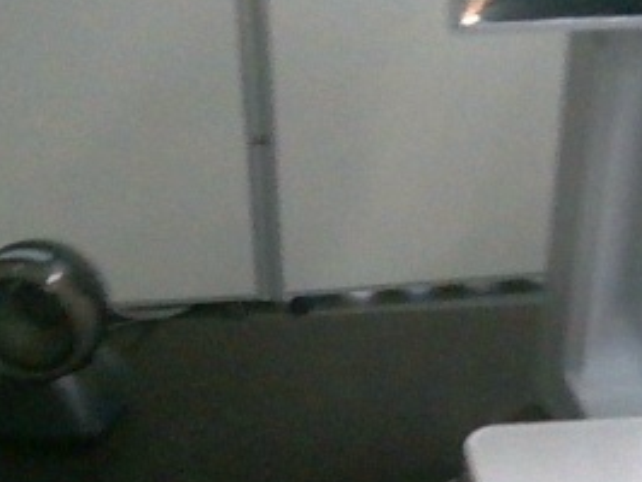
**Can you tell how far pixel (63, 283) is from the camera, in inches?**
24.3

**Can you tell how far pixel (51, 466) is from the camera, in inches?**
24.5

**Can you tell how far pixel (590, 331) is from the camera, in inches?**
22.6

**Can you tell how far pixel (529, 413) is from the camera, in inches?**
25.8

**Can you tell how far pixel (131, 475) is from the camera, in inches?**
24.0

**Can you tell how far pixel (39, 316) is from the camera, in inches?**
24.6

